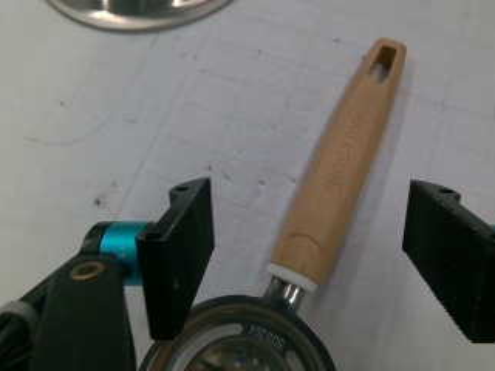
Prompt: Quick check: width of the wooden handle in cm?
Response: 2.3

